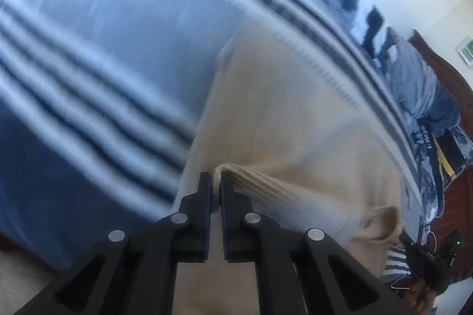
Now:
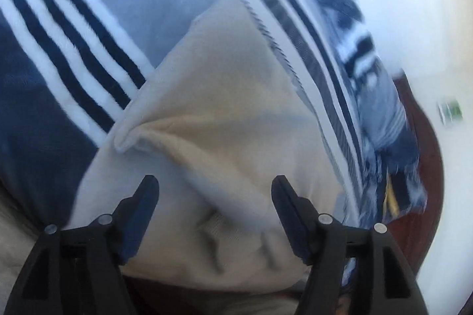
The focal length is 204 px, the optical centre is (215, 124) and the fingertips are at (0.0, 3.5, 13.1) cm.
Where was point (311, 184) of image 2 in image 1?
[377, 182]
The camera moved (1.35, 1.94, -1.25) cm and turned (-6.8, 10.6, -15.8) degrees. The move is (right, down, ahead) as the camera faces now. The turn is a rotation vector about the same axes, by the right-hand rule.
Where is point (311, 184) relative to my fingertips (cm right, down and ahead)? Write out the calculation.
In image 1: (377, 182)
Lens distortion: too large to triangulate
Depth: about 31.2 cm
Right of the camera: about 16.4 cm
Down from the camera: about 10.3 cm
Offset = (right, down, depth) - fingertips = (16.4, 10.3, 31.2) - (0.0, 3.5, 13.1) = (16.4, 6.8, 18.1) cm
Between the fingers? no
